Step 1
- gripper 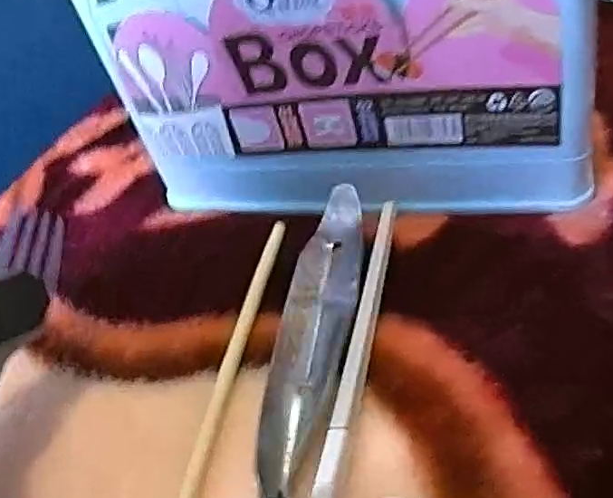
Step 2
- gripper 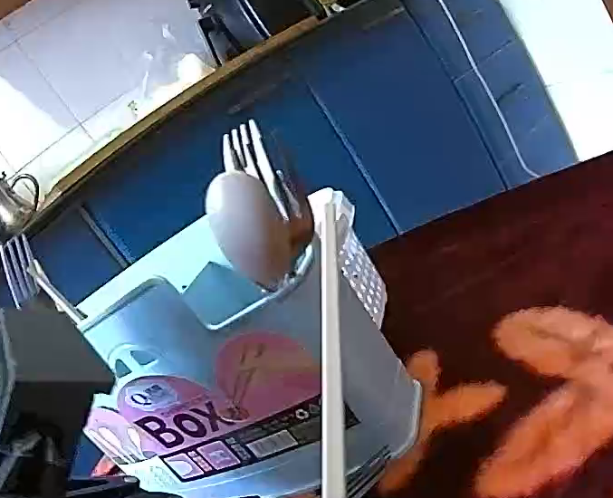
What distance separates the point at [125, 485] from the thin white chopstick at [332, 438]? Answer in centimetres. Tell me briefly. Looks like 15.8 cm.
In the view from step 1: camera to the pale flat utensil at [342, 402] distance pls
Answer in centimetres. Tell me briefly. 14.2 cm or so.
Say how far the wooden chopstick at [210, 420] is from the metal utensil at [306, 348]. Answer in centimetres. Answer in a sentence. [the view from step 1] I'd say 3.4 cm.
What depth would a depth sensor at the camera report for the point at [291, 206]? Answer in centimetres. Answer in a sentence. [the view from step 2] The point at [291, 206] sits about 21.1 cm away.
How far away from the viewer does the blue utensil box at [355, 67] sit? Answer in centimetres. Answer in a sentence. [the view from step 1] It's roughly 18.0 cm from the lens.
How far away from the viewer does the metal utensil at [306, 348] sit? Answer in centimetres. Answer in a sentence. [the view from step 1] The depth is 15.6 cm.
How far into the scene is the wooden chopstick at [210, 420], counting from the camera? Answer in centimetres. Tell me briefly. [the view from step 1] 15.0 cm, roughly.
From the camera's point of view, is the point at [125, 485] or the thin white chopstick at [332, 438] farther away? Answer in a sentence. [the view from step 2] The farther one is the point at [125, 485].
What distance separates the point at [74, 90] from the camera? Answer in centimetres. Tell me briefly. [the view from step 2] Approximately 128.3 cm.
